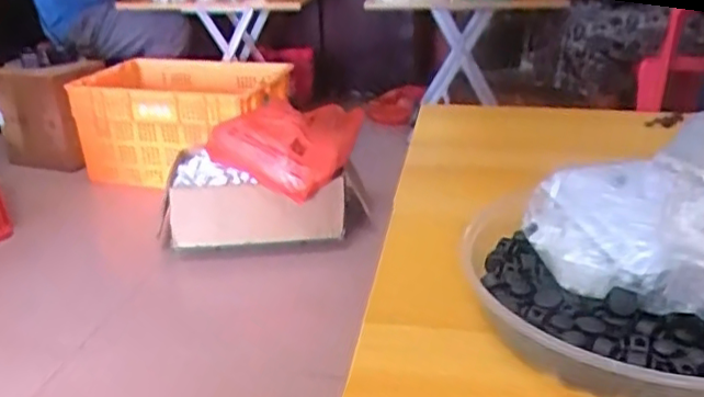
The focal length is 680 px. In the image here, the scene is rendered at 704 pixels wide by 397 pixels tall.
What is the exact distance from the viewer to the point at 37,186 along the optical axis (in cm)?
191.1

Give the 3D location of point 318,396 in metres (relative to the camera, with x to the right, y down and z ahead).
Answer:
(-0.075, 0.445, 1.540)

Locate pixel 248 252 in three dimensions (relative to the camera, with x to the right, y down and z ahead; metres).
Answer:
(-0.262, 0.137, 1.730)

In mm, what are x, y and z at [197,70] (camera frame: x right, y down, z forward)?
(-445, -369, 1979)

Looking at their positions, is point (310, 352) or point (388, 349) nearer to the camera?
point (388, 349)

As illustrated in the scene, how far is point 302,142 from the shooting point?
1.466 m

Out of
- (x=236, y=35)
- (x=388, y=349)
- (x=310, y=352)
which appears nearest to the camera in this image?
(x=388, y=349)

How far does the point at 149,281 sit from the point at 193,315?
15.7cm

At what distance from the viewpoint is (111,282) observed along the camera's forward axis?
181.8cm

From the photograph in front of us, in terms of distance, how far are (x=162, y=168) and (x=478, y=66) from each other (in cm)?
92.4

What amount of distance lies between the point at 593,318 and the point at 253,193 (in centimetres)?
116.7

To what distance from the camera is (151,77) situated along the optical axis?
2042mm

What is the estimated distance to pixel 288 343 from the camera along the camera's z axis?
5.356 ft

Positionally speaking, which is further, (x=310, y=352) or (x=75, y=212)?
(x=75, y=212)

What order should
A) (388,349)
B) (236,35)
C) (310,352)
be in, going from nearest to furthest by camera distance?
1. (388,349)
2. (310,352)
3. (236,35)

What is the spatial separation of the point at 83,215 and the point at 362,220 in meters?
0.778

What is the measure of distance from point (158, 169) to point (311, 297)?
21.65 inches

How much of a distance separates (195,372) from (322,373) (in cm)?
37.1

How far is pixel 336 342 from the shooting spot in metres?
1.533

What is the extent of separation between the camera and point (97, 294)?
1.823 m

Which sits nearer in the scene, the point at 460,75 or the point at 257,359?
the point at 257,359

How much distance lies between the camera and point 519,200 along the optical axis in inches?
21.38

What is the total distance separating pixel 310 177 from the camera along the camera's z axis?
1461 millimetres
